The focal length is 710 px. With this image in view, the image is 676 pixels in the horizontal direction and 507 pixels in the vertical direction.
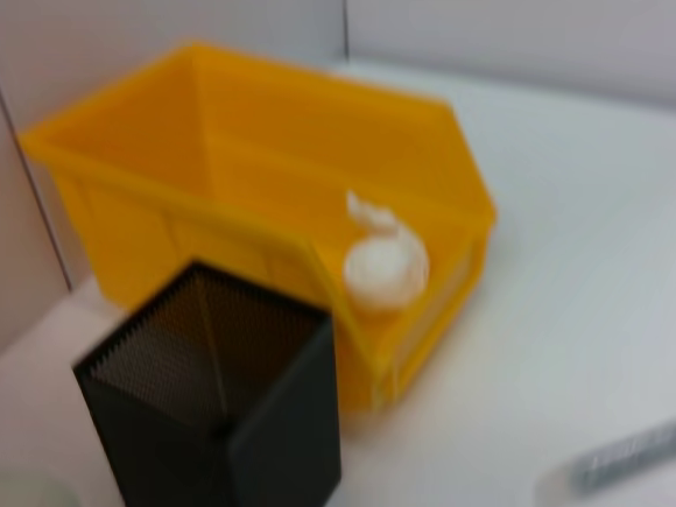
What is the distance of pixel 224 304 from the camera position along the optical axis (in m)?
0.312

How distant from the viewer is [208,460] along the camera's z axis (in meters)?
0.249

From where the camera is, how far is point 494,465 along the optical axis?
356 mm

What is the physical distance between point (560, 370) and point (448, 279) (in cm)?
8.4

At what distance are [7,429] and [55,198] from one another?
137mm

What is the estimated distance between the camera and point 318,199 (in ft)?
1.516

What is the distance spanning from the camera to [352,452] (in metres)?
0.365

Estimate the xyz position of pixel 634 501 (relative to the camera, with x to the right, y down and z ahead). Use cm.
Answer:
(14.0, 11.7, 33.9)

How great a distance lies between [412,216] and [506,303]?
0.263 ft

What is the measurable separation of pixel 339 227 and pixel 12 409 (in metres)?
0.220

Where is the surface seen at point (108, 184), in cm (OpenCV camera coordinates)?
(-11.4, -3.4, 35.5)

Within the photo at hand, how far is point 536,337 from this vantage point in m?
0.418

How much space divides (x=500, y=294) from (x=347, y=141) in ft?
0.442

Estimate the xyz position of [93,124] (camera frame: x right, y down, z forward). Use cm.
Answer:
(-13.7, -7.3, 40.1)

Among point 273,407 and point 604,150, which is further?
point 604,150

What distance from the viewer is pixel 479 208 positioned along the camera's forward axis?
1.338ft

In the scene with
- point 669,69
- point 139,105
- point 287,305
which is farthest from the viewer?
point 669,69

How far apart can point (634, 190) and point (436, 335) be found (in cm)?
23.2

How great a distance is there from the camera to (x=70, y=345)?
0.431 meters

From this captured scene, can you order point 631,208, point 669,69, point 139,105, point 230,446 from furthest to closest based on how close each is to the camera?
1. point 669,69
2. point 631,208
3. point 139,105
4. point 230,446

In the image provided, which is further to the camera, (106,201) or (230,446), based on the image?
(106,201)

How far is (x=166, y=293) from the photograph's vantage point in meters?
0.302
